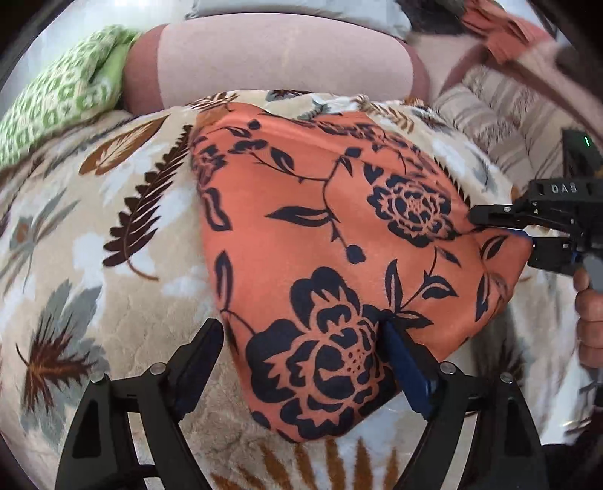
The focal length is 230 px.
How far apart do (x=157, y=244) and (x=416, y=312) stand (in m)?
0.193

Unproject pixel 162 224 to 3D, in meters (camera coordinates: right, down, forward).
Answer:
(-0.122, -0.031, 0.178)

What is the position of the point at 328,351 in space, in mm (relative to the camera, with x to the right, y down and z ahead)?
(13, 39, 93)

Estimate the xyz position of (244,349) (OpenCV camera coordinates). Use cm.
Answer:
(-2.5, 4.1, 9.7)

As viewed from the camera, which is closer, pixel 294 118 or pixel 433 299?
pixel 433 299

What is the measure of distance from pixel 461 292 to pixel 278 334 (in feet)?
0.352

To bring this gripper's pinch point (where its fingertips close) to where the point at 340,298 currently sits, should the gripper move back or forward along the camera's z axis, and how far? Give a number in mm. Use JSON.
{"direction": "back", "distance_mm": 26}

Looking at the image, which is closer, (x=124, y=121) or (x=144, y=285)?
(x=144, y=285)

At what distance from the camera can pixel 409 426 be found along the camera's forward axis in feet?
0.360

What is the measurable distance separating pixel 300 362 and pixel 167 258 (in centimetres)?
13.4

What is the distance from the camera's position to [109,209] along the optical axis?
0.179 m

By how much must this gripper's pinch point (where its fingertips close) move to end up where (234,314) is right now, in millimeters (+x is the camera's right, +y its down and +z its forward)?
(-30, -9, -27)

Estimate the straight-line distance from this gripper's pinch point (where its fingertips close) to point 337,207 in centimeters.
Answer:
7.0

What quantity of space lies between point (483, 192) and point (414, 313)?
0.885 feet

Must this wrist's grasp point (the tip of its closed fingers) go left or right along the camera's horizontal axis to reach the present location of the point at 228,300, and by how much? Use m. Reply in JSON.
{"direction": "left", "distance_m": 0.034}

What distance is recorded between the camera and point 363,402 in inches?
3.43

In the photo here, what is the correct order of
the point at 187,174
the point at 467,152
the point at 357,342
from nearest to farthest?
the point at 357,342 < the point at 187,174 < the point at 467,152

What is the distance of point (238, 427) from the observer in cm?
10.4

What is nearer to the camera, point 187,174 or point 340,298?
point 340,298

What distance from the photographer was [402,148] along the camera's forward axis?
0.676 ft

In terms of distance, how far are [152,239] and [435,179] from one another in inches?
10.37

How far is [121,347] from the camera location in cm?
11.8

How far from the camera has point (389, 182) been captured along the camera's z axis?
157 millimetres

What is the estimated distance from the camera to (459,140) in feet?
1.241

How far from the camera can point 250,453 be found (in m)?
0.095

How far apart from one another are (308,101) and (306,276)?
0.376 m

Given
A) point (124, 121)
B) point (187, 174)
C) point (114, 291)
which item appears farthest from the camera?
point (124, 121)
